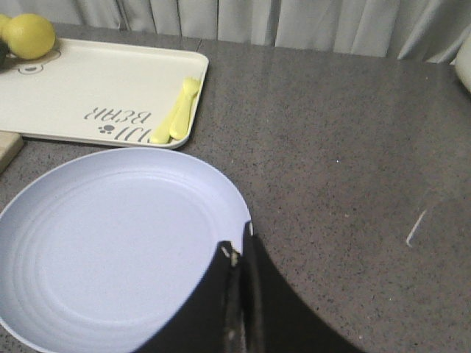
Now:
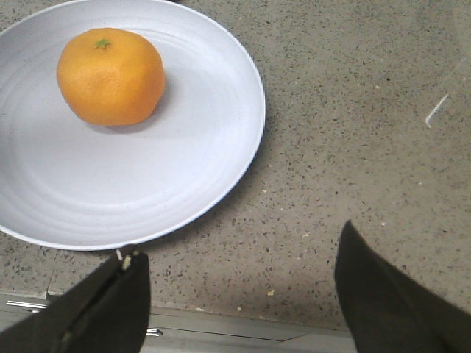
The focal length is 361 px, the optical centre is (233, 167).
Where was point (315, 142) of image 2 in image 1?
[296, 262]
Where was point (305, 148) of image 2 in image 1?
[288, 267]
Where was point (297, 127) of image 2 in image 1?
[281, 249]
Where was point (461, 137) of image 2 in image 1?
[420, 257]
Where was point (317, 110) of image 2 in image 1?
[297, 235]
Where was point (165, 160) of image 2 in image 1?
[168, 280]
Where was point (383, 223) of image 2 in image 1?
[360, 337]
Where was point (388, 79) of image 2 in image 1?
[354, 209]
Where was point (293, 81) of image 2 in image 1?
[276, 210]
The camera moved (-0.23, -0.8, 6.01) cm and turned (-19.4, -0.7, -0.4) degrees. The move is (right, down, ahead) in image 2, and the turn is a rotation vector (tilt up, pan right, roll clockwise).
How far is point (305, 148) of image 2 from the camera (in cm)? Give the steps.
Same point in image 1: (288, 267)
Lens distortion: small
Without the rotation = (288, 267) rotated by (19.4, 0.7, 0.4) degrees = (290, 143)
Shift in x = 290 − 305 = -15 px
Pixels from centre = 290 − 233 = 57 px
Depth = (focal length × move right − pixels from centre × move ahead) / shift = (361 × (-0.23) − 57 × 6.01) / (-15) = (-83.03 − 342.57) / (-15) = -425.6 / (-15) = 28.4 cm
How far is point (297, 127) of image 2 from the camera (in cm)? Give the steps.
Same point in image 1: (281, 249)
Lens distortion: small
Without the rotation = (281, 249) rotated by (19.4, 0.7, 0.4) degrees = (284, 126)
Shift in x = 284 − 297 = -13 px
Pixels from centre = 284 − 233 = 51 px
Depth = (focal length × move right − pixels from centre × move ahead) / shift = (361 × (-0.23) − 51 × 6.01) / (-13) = (-83.03 − 306.51) / (-13) = -389.54 / (-13) = 30.0 cm
